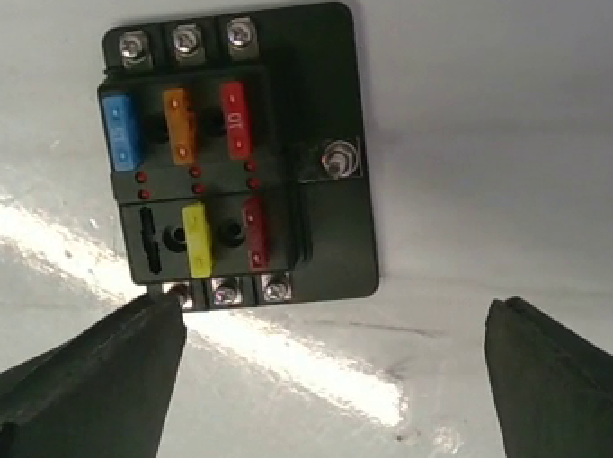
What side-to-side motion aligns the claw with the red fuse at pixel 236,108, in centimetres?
Something like 2.1 centimetres to the left.
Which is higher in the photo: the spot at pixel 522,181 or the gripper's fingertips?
The spot at pixel 522,181 is higher in the photo.
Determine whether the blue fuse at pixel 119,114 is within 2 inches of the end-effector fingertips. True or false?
False.
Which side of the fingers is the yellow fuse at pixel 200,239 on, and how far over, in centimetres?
My estimate is 3.2 centimetres to the left.
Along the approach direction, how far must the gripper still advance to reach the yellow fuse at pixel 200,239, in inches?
1.2 inches forward.
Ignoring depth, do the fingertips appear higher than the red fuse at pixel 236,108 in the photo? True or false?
False.
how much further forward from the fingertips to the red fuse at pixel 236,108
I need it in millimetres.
That'd be 51 millimetres.
